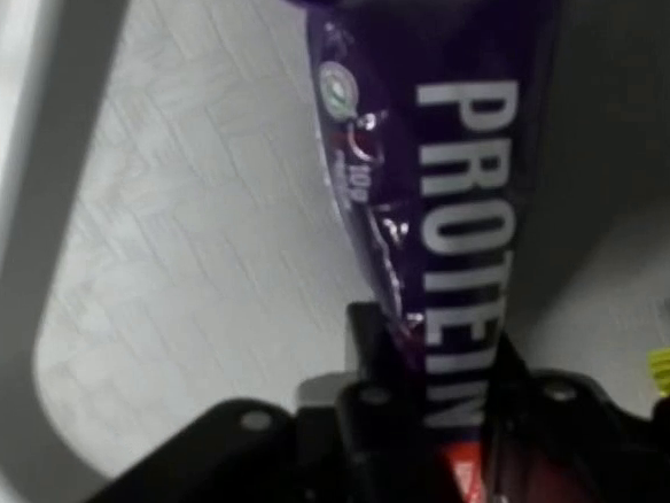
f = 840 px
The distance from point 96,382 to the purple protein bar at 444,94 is 4.5 inches.
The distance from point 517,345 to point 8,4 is 4.9 inches.
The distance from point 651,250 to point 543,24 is 3.0 inches.
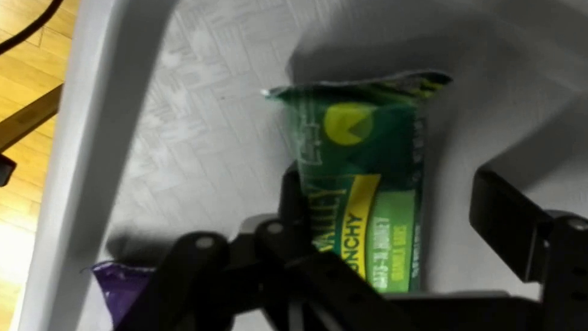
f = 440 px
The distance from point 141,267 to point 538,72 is 6.3 inches.
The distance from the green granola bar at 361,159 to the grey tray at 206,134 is 2.3 inches.
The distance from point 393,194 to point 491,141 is 1.7 inches.
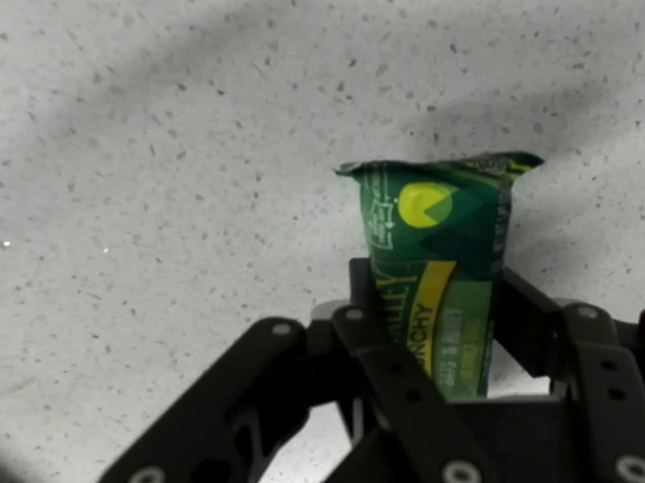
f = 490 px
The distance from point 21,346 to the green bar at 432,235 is 6.3 inches.
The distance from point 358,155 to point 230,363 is 3.5 inches.
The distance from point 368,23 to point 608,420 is 4.9 inches.
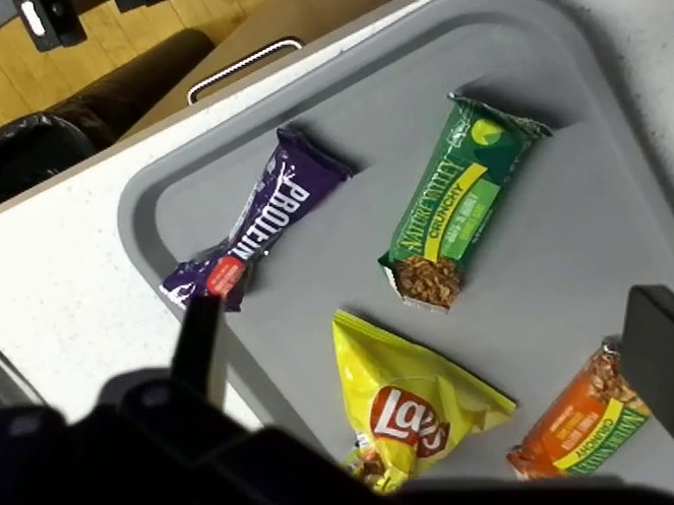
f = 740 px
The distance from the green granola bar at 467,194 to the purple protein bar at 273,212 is 4.3 inches.
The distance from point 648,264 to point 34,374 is 18.3 inches.
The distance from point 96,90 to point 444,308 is 29.7 inches.
